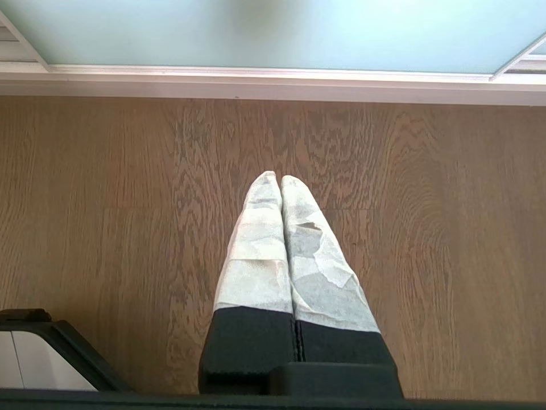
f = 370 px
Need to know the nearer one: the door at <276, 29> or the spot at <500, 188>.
door at <276, 29>
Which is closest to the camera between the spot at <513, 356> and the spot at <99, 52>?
spot at <99, 52>
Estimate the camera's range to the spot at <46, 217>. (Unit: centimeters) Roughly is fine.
65
